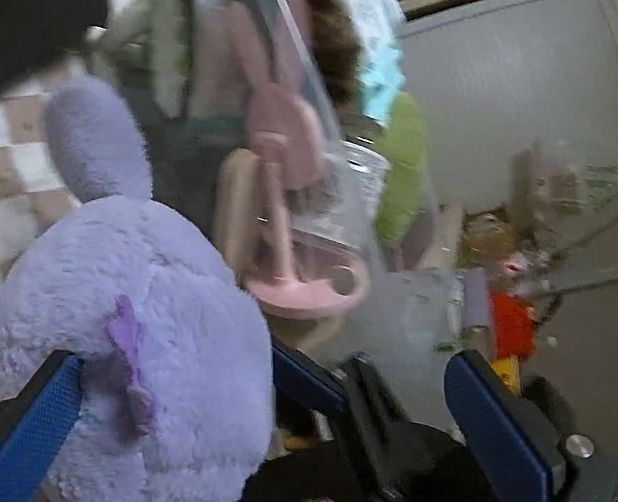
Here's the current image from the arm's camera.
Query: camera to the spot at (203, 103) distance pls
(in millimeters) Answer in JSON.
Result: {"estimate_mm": 277}
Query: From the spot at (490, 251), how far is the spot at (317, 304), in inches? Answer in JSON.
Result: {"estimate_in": 33.9}
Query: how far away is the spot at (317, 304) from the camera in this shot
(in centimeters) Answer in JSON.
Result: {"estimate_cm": 30.4}
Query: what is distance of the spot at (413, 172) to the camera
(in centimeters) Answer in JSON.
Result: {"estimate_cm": 38.6}
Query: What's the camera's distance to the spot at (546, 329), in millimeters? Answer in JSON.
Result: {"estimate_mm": 1325}
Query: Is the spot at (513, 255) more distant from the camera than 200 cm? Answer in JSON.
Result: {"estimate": false}
